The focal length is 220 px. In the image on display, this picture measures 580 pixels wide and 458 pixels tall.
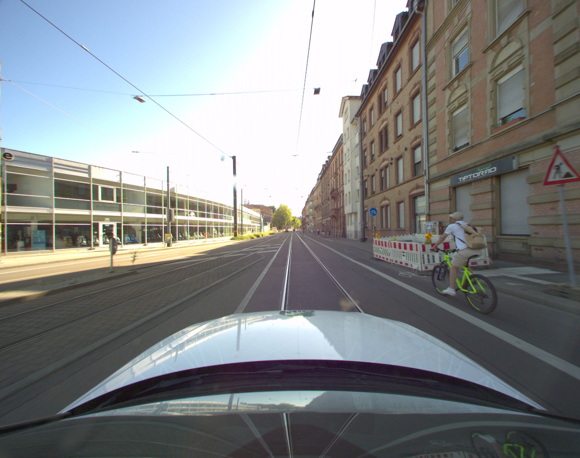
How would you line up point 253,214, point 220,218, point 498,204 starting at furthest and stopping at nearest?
1. point 253,214
2. point 220,218
3. point 498,204

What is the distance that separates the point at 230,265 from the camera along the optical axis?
910 centimetres

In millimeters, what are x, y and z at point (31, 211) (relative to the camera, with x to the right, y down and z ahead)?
(-18789, -1149, 15545)

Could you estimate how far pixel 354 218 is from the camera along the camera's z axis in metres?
28.1

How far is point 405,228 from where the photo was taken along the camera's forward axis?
1532cm

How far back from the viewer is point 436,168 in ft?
39.3

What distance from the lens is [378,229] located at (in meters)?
20.2

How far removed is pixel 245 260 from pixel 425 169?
37.5 feet

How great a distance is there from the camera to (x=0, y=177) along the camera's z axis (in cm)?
1377

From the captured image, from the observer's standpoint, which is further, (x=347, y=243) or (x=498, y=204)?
(x=347, y=243)

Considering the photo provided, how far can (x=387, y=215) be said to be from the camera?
1857 centimetres

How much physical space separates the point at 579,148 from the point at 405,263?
5.47 metres

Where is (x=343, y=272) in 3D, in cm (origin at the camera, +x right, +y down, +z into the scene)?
(169, 150, 743)

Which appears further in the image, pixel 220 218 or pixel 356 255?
pixel 220 218

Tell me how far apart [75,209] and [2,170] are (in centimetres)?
423

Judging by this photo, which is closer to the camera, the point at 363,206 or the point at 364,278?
the point at 364,278

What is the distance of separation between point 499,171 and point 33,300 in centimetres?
1434

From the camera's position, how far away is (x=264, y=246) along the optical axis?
18.7 metres

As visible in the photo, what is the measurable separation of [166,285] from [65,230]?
27089mm

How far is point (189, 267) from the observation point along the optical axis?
8.62 m

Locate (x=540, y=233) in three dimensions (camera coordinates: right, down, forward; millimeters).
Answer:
(7930, 173, 6987)

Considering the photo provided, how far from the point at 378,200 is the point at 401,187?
178 inches

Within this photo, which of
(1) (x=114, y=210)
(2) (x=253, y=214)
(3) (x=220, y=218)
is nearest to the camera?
(1) (x=114, y=210)
